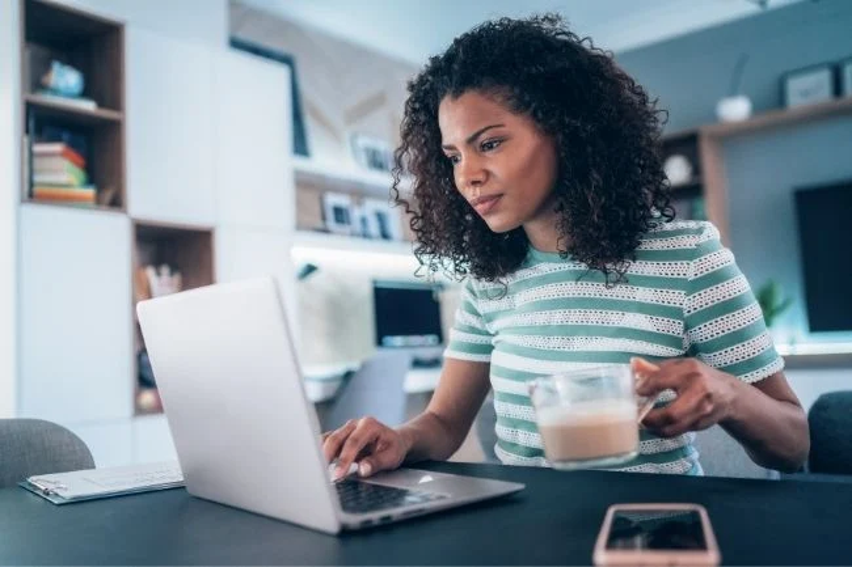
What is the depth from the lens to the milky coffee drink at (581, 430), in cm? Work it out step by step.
Edge pixels: (541, 439), (638, 428)
True size across the line of sight ≈ 9.4 cm
Apparent size = √((638 − 541)² + (439 − 428)²) = 98 px
Focal length ≈ 790 px
Depth = focal length × true size / apparent size = 790 × 9.4 / 98 = 75.8 cm
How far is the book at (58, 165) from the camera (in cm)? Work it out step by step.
Edge pixels: (32, 166), (83, 169)
True size across the line of sight ≈ 19.1 cm
Apparent size = √((83 − 32)² + (169 − 166)²) = 51 px
Depth = focal length × true size / apparent size = 790 × 19.1 / 51 = 295.9 cm
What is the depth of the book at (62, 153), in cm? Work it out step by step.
Edge pixels: (32, 146), (85, 161)
True size across the line of sight ≈ 20.8 cm
Apparent size = √((85 − 32)² + (161 − 146)²) = 55 px
Depth = focal length × true size / apparent size = 790 × 20.8 / 55 = 298.8 cm
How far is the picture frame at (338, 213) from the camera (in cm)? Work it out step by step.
Edge pixels: (338, 193), (338, 233)
True size across the line of sight ≈ 23.1 cm
Apparent size = 233 − 193 = 40 px
Depth = focal length × true size / apparent size = 790 × 23.1 / 40 = 456.2 cm
